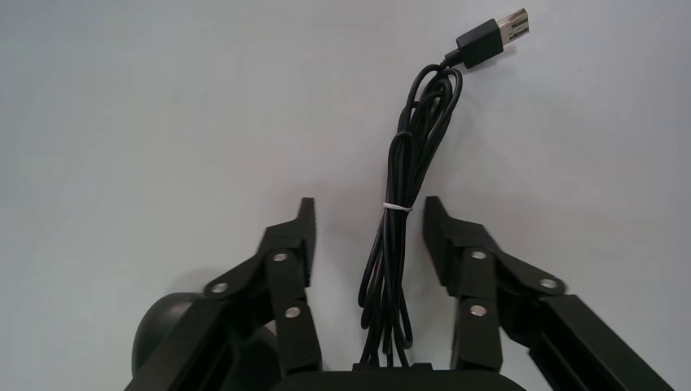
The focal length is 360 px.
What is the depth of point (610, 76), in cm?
16.8
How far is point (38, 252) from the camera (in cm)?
22.5
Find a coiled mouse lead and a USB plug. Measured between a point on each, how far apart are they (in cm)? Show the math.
Coiled mouse lead: pixel (407, 179), depth ≈ 16.2 cm
USB plug: pixel (492, 37), depth ≈ 15.8 cm
Difference in the image plane ≈ 7.4 cm
Depth difference = 16.2 - 15.8 = 0.4 cm
Total distance = √(difference in the image plane² + depth difference²) = √(7.4² + 0.4²) = 7.4 cm
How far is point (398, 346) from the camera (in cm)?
16.6
